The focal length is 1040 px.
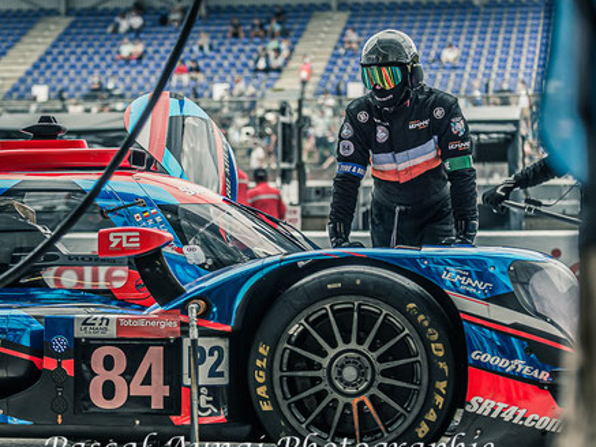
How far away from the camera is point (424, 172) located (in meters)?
6.09

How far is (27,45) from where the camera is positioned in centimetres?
3273

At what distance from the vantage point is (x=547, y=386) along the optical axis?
406 cm

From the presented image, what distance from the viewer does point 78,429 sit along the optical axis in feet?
14.2

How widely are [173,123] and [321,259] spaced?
2.30 metres

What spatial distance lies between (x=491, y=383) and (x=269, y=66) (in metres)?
25.8

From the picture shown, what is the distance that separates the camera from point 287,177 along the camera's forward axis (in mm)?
12431

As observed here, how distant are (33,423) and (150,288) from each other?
75cm

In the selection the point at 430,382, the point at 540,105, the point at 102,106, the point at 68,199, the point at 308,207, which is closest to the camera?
the point at 540,105

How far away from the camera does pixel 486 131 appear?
1295cm

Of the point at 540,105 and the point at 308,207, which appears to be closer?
the point at 540,105

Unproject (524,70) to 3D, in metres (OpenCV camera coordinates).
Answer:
(5.70, -3.86, 26.19)

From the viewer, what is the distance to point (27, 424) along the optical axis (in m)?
4.34

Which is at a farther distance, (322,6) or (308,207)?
(322,6)

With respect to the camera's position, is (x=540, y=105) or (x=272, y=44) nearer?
(x=540, y=105)

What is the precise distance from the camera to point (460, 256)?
421 centimetres

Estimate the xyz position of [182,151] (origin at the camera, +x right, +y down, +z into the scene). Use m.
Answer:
(-0.71, -0.44, 6.28)

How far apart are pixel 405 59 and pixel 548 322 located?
2.19 meters

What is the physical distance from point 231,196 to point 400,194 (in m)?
1.26

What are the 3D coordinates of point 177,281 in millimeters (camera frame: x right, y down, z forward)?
(-511, 247, 4402)

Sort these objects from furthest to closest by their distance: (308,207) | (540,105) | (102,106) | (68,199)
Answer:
(102,106) > (308,207) > (68,199) > (540,105)

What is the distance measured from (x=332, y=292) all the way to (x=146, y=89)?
82.5 ft

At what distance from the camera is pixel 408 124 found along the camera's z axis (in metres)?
5.95
